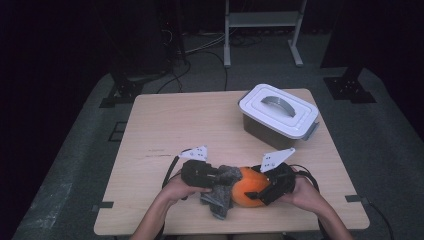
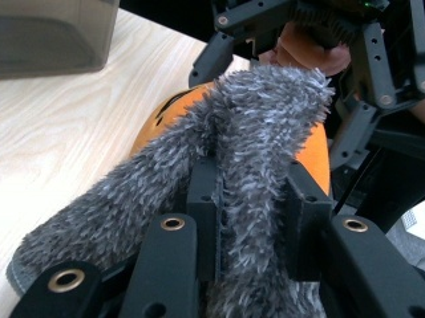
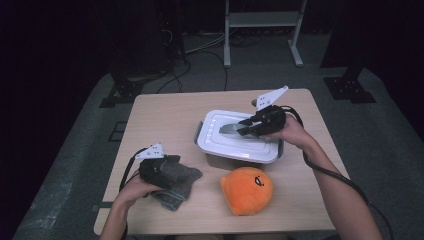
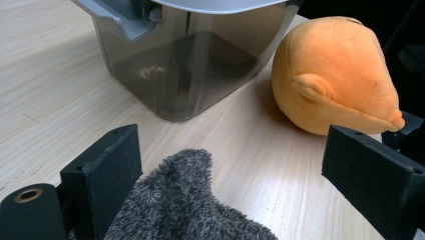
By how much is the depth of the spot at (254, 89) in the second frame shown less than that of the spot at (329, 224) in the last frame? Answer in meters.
0.077

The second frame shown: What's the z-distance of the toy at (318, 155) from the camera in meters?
0.123

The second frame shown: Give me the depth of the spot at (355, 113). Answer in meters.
0.138

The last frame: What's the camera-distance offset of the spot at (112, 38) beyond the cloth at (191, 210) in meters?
0.076

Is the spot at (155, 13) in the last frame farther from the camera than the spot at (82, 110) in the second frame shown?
no

